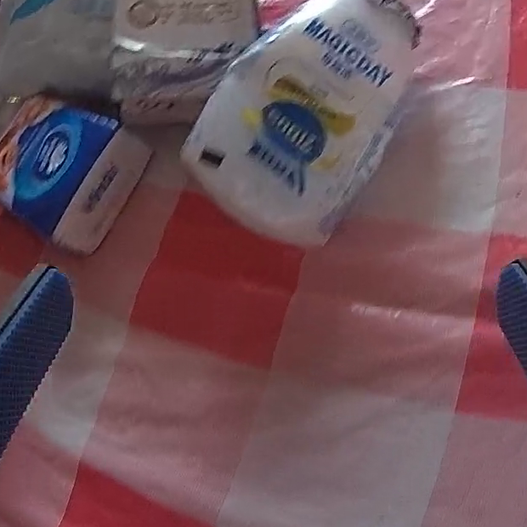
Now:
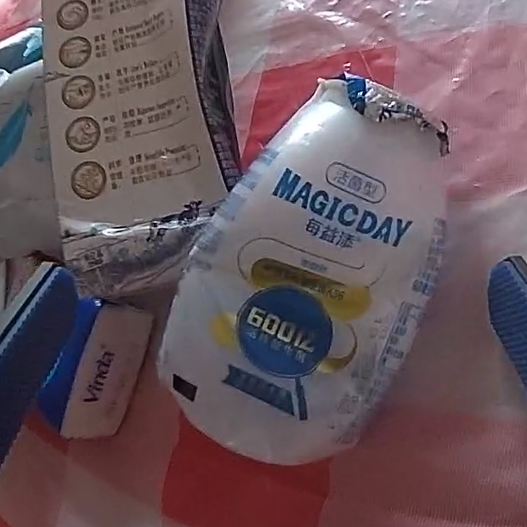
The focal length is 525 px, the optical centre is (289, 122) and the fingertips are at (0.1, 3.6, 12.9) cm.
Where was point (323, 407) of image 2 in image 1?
[314, 191]
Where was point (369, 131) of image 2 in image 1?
[372, 11]
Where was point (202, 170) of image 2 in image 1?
[239, 22]
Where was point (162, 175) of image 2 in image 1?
[205, 21]
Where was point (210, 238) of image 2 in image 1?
[248, 56]
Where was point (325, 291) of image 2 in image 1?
[322, 112]
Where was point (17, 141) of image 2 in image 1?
out of view
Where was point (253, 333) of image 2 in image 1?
[271, 125]
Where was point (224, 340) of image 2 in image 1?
[252, 124]
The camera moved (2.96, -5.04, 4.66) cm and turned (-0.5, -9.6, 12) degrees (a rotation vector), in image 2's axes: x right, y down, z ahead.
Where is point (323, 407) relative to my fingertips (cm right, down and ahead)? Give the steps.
In image 1: (314, 191)
Lens distortion: too large to triangulate
Estimated depth ~ 10.6 cm
Right of the camera ~ 0.8 cm
Down from the camera ~ 6.5 cm
From the fingertips = (right, down, depth) - fingertips = (0.8, 6.5, 10.6) - (0.1, 3.6, 12.9) = (0.7, 2.9, -2.3) cm
Between the fingers? no
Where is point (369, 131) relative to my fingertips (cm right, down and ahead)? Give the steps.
In image 1: (372, 11)
Lens distortion: small
With the camera's turn undone = (372, 11) rotated by (0.5, 9.6, -12) degrees = (438, -23)
Disparity in y = -23 - 131 = -154 px
Pixels from centre = -23 - 122 = -145 px
Depth = (focal length * move down - pixels from centre * move ahead) / disparity = (525 * (-5.04) - (-145) * 4.66) / (-154) = (-2646 - (-675.7)) / (-154) = -1970.3 / (-154) = 12.8 cm
Right of the camera = (x - centre x) * depth / focal length = (369 - 289) * 12.8 / 525 = 2.0 cm
Down from the camera = (y - centre y) * depth / focal length = (131 - 122) * 12.8 / 525 = 0.2 cm
From the fingertips = (right, down, depth) - fingertips = (2.0, 0.2, 12.8) - (0.1, 3.6, 12.9) = (1.9, -3.4, -0.1) cm
Between the fingers? no
